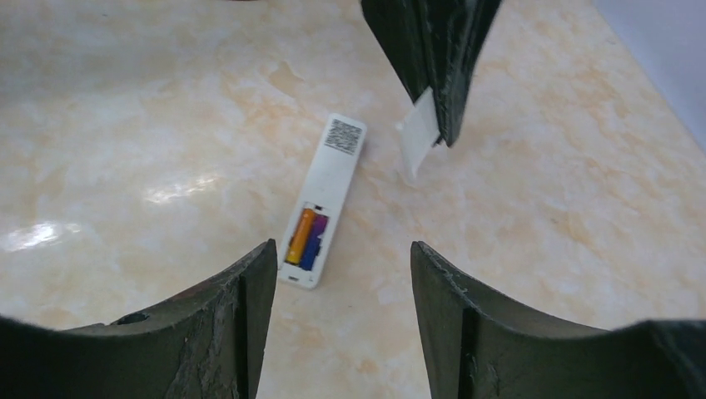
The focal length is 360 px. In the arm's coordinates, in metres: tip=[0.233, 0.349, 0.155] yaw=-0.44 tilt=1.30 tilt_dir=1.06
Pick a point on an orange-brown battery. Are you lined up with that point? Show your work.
Orange-brown battery: at (297, 243)
Where the gripper would land, going straight down: (301, 302)
Gap right in the image ~ -0.008 m
Gap up in the image ~ 0.040 m
Image right, in the arm's axes = (cos(yaw), sin(yaw)) = (cos(-0.44), sin(-0.44)) = (0.905, -0.426)
Image up, in the arm's axes = (-sin(yaw), cos(yaw)) = (0.426, 0.905)
Move = gap right * image right + gap up * image up = -0.008 * (0.905, -0.426) + 0.040 * (0.426, 0.905) = (0.010, 0.040) m
New position = tip + move = (0.233, 0.349) + (0.010, 0.040) = (0.243, 0.389) m
Distance to move = sqrt(0.010**2 + 0.040**2) = 0.041 m
Lined up (within 0.02 m)? 0.041 >= 0.02, so no
